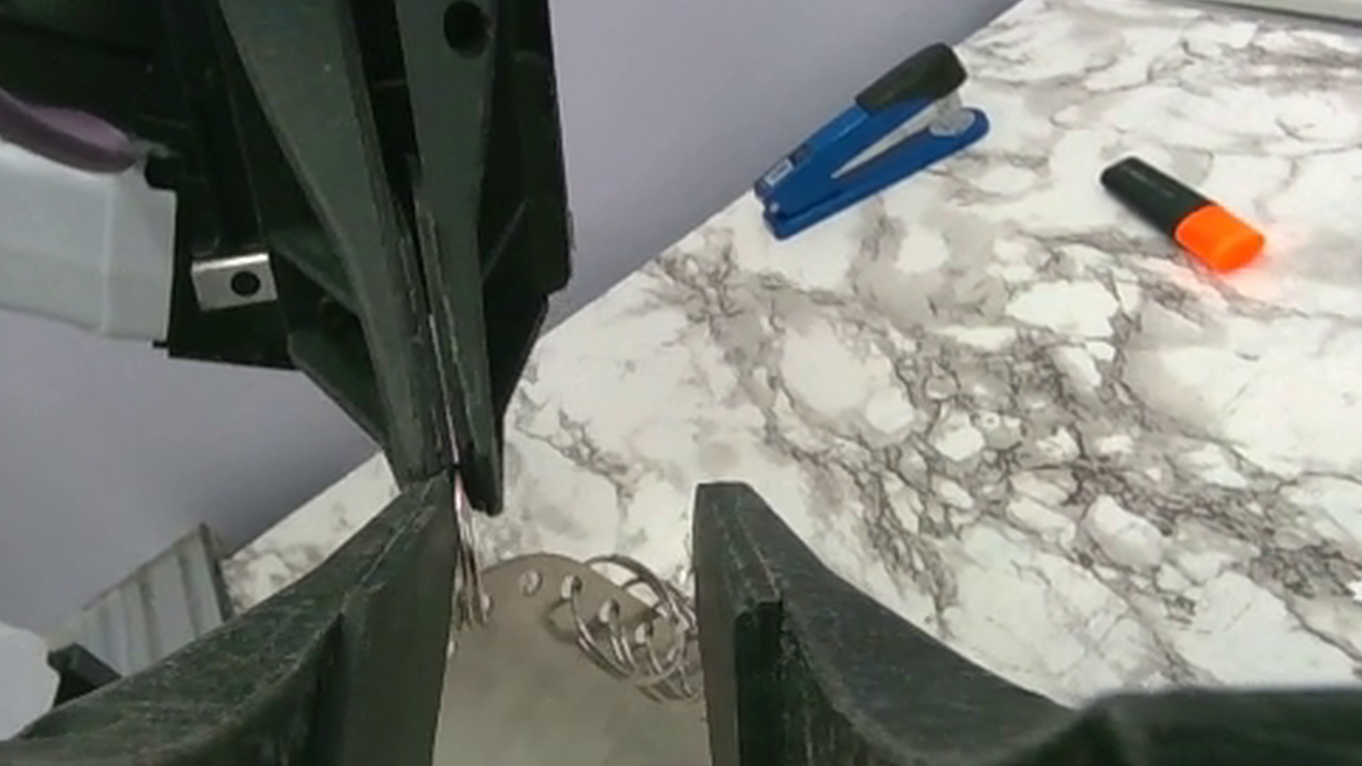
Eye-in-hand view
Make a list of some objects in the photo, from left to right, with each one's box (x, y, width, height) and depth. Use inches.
blue stapler: [754, 45, 235, 192]; 26.9 in
orange highlighter: [1102, 158, 164, 113]; 21.0 in

